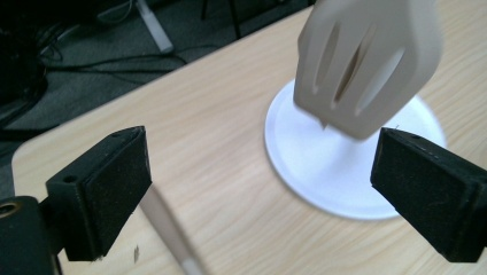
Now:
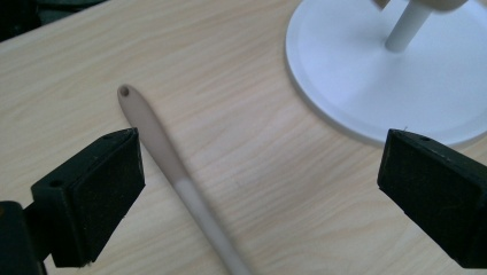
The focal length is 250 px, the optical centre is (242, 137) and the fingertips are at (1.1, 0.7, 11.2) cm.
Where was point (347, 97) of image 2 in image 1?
[315, 178]
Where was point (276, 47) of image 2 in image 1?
[257, 135]
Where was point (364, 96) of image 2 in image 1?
[328, 177]
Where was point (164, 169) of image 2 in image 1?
[172, 249]
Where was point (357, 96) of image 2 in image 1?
[323, 177]
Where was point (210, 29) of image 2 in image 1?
[203, 120]
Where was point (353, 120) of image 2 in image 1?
[320, 198]
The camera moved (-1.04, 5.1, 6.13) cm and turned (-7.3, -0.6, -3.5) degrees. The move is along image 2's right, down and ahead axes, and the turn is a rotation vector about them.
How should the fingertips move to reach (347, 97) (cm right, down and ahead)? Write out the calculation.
Match in image 1: (315, 178)
Lens distortion: small
Corrected for the turn = (315, 178) rotated by (7.3, 0.6, 3.5) degrees = (315, 150)
Disparity in y = 150 − 97 = 53 px
Pixels from centre = 150 − 137 = 13 px
Depth = (focal length × move down − pixels from centre × move ahead) / disparity = (250 × 5.1 − 13 × 6.13) / 53 = (1275 − 79.69) / 53 = 1195.31 / 53 = 22.6 cm
Right of the camera = (x − centre x) × depth / focal length = (347 − 242) × 22.6 / 250 = 9.5 cm
Down from the camera = (y − centre y) × depth / focal length = (97 − 137) × 22.6 / 250 = -3.6 cm
From the fingertips = (right, down, depth) − fingertips = (9.5, -3.6, 22.6) − (1.1, 0.7, 11.2) = (8.4, -4.3, 11.4) cm
Is that point where the fingertips would close? no
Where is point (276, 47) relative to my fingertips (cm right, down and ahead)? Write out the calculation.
Match in image 1: (257, 135)
Lens distortion: small
Corrected for the turn = (257, 135) rotated by (7.3, 0.6, 3.5) degrees = (261, 104)
Disparity in y = 104 − 47 = 57 px
Pixels from centre = 104 − 137 = -33 px
Depth = (focal length × move down − pixels from centre × move ahead) / disparity = (250 × 5.1 − (-33) × 6.13) / 57 = (1275 − (-202.29)) / 57 = 1477.29 / 57 = 25.9 cm
Right of the camera = (x − centre x) × depth / focal length = (276 − 242) × 25.9 / 250 = 3.5 cm
Down from the camera = (y − centre y) × depth / focal length = (47 − 137) × 25.9 / 250 = -9.3 cm
From the fingertips = (right, down, depth) − fingertips = (3.5, -9.3, 25.9) − (1.1, 0.7, 11.2) = (2.4, -10.0, 14.7) cm
Is that point where the fingertips would close? no
